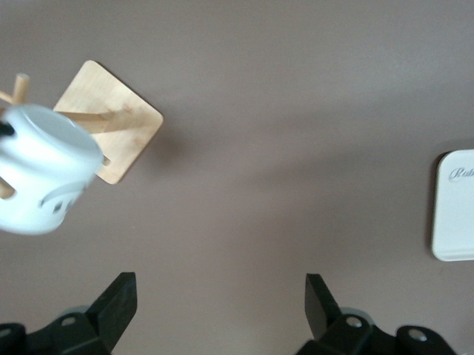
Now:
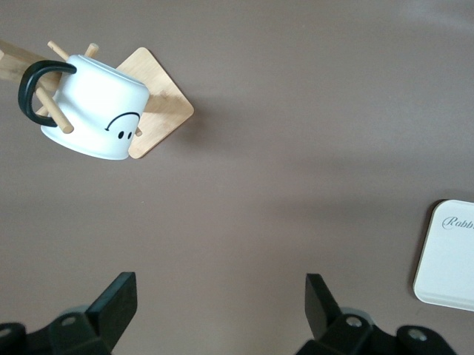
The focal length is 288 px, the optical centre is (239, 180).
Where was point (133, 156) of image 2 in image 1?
[110, 182]
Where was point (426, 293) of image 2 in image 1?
[446, 251]
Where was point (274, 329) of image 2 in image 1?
[300, 322]
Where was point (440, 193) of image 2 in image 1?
[443, 145]
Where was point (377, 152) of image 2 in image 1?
[368, 118]
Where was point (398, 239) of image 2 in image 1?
[407, 204]
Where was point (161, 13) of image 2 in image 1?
[100, 17]
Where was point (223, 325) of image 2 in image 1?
[247, 330]
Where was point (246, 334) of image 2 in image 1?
[274, 334]
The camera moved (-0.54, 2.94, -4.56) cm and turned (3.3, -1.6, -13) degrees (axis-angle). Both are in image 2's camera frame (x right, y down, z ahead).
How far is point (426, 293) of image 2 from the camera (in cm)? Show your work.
Match in image 1: (446, 251)
Lens distortion: small
Corrected for the turn = (446, 251) rotated by (-3.3, 1.6, 13) degrees = (439, 318)
Disparity in y = 318 - 293 = 25 px
Pixels from centre = 318 - 180 = 138 px
Depth = (focal length * move down - pixels from centre * move ahead) / disparity = (288 * 2.94 - 138 * (-4.56)) / 25 = (846.72 - (-629.28)) / 25 = 1476 / 25 = 59.0 cm
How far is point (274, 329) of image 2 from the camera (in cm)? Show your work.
Match in image 1: (300, 322)
Lens distortion: small
Corrected for the turn = (300, 322) rotated by (-3.3, 1.6, 13) degrees = (274, 355)
Disparity in y = 355 - 329 = 26 px
Pixels from centre = 355 - 180 = 175 px
Depth = (focal length * move down - pixels from centre * move ahead) / disparity = (288 * 2.94 - 175 * (-4.56)) / 26 = (846.72 - (-798)) / 26 = 1644.72 / 26 = 63.3 cm
